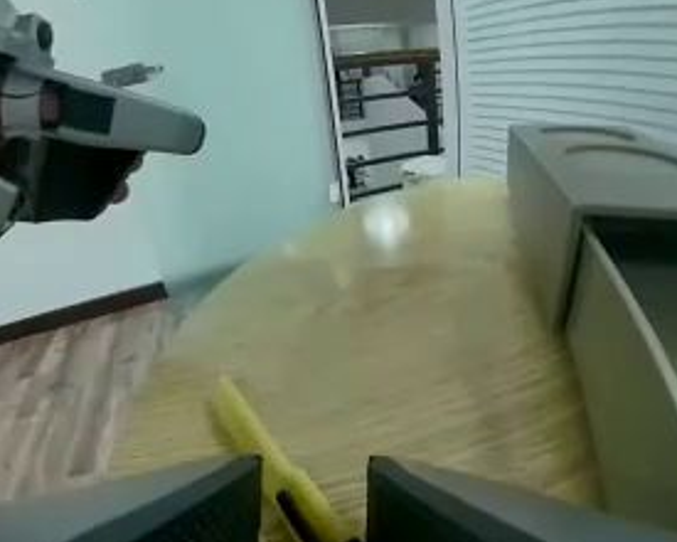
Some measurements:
[INFO] greater camera distance (the spot at (x=60, y=447), the spot at (x=395, y=104)): spot at (x=395, y=104)
[INFO] camera proximity the spot at (x=48, y=380) vs the spot at (x=358, y=87): spot at (x=48, y=380)
[INFO] Distance (the spot at (x=284, y=365), the spot at (x=358, y=87)) (millimetres): 2141
[INFO] spatial distance the spot at (x=48, y=380) to the spot at (x=104, y=410) (millimetres): 433
[INFO] range to the spot at (x=284, y=365) (millimetres): 174
